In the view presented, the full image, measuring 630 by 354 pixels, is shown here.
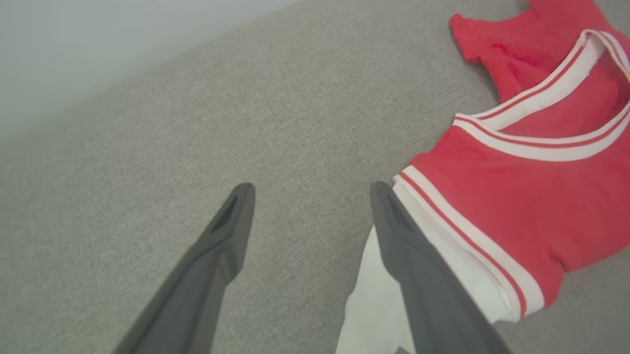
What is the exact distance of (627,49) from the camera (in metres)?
0.221

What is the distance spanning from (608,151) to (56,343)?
431 millimetres

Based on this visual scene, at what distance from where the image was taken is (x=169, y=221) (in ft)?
0.770

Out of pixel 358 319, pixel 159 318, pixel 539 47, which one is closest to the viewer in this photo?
pixel 159 318

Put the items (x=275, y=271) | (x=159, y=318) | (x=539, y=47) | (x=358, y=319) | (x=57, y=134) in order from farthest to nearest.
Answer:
(x=57, y=134), (x=539, y=47), (x=275, y=271), (x=358, y=319), (x=159, y=318)

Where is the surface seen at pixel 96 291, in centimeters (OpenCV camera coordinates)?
(-16.2, 8.6, 21.5)

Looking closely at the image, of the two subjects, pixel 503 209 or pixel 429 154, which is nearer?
pixel 503 209

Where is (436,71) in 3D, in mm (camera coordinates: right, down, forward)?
(120, -105, 279)

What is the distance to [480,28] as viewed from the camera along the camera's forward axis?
0.966 ft

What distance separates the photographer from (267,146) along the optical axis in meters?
0.258

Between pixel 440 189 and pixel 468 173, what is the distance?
27 millimetres

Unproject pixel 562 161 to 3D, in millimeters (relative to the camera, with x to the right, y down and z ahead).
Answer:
(187, -12, 209)

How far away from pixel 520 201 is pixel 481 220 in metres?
0.035

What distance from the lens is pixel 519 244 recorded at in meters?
0.179

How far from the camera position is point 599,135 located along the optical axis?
20.9 centimetres

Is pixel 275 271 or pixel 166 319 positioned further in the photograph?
pixel 275 271

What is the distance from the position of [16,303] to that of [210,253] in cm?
26.0

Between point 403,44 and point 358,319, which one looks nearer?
point 358,319

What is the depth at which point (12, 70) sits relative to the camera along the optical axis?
0.404 m

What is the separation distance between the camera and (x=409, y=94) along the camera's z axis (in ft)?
0.883

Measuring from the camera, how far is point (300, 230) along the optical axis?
0.724ft

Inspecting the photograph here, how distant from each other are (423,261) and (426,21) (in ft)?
1.090

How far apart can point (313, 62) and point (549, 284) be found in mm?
271
